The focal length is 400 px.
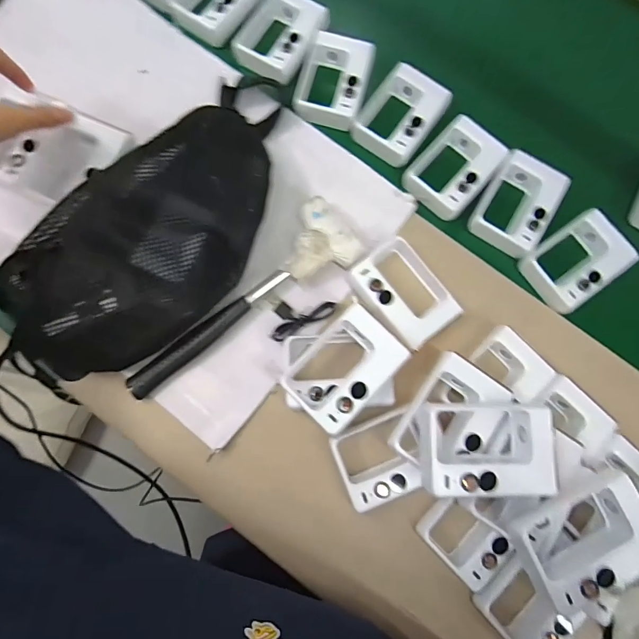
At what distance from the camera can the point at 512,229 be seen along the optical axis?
409 mm

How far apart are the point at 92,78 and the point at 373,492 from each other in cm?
51.2

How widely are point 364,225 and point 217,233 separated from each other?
0.484 feet

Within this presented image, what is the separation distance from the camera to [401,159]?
41.3cm

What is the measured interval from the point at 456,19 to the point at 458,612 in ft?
3.80

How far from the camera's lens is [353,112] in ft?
1.37

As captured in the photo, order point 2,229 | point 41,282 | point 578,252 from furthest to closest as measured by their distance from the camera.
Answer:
point 578,252, point 2,229, point 41,282

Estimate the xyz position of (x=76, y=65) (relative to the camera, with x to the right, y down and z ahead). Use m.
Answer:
(-0.264, -0.276, 0.437)

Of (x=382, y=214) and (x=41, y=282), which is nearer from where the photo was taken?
(x=41, y=282)

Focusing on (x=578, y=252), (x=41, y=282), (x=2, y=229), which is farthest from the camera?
(x=578, y=252)

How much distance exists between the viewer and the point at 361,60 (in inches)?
17.01

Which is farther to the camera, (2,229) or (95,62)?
(95,62)

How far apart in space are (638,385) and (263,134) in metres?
0.44

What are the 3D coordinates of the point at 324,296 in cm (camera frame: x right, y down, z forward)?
(0.4, -2.3, 39.3)

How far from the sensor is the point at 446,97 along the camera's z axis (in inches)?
16.58

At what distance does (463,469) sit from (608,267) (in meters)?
0.26

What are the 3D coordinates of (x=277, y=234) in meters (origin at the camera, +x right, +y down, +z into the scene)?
(-0.041, -0.084, 0.399)

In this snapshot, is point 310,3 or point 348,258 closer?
point 348,258

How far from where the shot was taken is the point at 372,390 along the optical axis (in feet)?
1.07

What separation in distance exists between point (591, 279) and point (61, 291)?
479 millimetres

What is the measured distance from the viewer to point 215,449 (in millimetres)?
347

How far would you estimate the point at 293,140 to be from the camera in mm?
419

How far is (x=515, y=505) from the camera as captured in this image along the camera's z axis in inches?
12.95
